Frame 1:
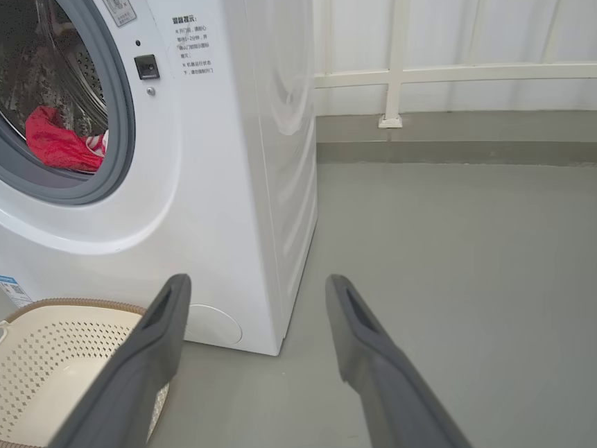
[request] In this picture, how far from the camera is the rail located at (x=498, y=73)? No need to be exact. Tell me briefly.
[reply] 1012 millimeters.
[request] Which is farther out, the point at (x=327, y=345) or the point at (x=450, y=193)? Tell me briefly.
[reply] The point at (x=450, y=193) is deeper.
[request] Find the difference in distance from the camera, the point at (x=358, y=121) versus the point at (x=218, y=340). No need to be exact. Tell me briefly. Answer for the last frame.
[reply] 604 millimeters behind.
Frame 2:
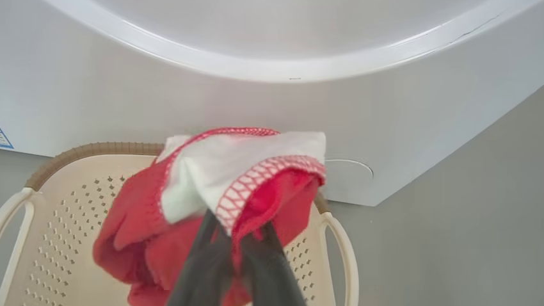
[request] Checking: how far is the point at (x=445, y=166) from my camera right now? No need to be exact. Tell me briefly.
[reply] Somewhere near 623 millimeters.
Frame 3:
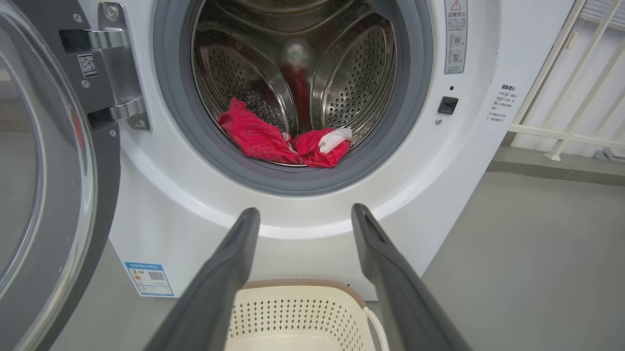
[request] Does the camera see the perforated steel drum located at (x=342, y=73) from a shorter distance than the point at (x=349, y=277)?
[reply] no
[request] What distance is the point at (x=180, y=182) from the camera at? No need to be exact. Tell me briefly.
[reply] I'd say 347 millimeters.
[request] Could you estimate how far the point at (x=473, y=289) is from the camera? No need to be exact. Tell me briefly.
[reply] Around 595 millimeters.
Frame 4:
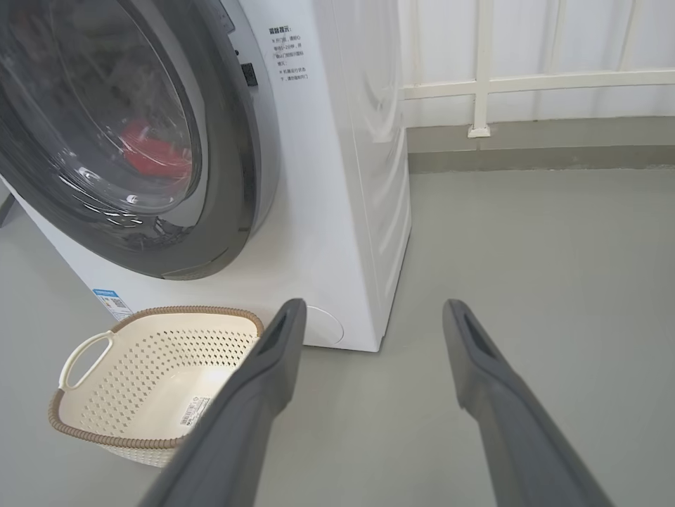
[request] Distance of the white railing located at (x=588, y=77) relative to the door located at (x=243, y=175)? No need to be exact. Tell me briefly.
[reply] My estimate is 1064 millimeters.
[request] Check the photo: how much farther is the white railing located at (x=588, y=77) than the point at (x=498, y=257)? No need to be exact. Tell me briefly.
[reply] 188 millimeters farther.
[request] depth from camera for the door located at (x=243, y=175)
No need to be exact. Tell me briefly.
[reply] 363 millimeters or so.
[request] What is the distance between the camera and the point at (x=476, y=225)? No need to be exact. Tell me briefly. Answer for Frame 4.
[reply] It's 827 millimeters away.
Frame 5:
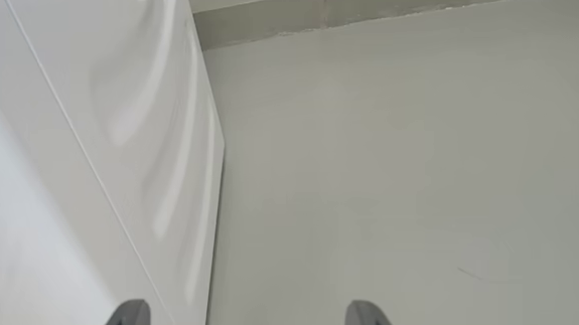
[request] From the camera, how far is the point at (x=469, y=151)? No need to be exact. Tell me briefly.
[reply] 645 millimeters from the camera.
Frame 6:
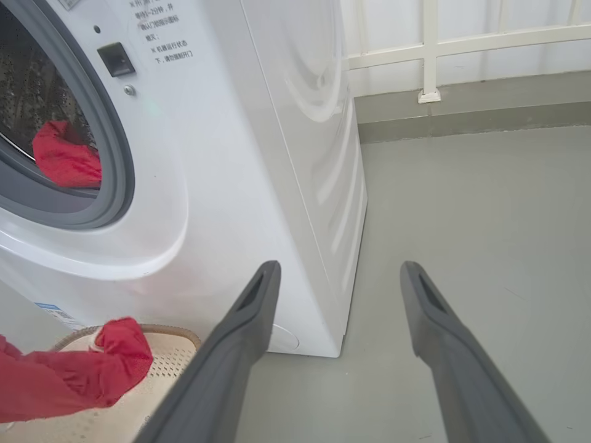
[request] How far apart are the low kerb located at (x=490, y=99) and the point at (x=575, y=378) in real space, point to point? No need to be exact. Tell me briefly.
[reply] About 784 millimeters apart.
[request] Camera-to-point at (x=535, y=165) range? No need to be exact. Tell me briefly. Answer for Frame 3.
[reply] 1158 millimeters.
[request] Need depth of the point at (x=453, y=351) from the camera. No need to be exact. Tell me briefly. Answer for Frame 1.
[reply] The depth is 552 millimeters.
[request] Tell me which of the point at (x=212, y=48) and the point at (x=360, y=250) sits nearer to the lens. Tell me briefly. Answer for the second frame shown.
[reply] The point at (x=212, y=48), it seems.
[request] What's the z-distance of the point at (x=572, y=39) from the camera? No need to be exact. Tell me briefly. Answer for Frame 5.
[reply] It's roughly 796 millimeters from the lens.
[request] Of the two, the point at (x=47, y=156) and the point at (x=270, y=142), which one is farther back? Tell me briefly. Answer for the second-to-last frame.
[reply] The point at (x=270, y=142).
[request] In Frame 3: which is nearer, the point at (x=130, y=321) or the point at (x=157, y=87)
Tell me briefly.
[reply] Looks like the point at (x=157, y=87).
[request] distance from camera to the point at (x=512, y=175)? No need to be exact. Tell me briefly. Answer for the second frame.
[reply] About 678 millimeters from the camera.
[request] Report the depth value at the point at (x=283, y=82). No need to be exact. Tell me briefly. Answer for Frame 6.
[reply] About 278 millimeters.
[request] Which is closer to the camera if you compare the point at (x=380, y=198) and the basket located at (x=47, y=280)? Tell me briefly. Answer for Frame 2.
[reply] The nearer one is the basket located at (x=47, y=280).
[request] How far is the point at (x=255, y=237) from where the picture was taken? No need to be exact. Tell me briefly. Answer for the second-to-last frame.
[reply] 580 millimeters or so.
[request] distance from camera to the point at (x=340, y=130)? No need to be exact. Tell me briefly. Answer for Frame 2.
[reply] I'd estimate 344 millimeters.
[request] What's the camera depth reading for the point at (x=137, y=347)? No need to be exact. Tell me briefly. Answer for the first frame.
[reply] Estimated at 66 millimeters.
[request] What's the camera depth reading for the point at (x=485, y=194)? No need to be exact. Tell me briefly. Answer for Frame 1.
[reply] Somewhere near 901 millimeters.
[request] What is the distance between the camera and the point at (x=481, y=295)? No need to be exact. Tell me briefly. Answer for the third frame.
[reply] Close to 583 millimeters.
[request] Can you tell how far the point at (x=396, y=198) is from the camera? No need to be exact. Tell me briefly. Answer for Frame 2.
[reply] It's roughly 541 millimeters from the lens.
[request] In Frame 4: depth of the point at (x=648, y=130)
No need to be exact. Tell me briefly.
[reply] Around 900 millimeters.
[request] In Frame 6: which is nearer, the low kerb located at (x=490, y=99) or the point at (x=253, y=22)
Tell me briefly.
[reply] It looks like the point at (x=253, y=22) is nearer.
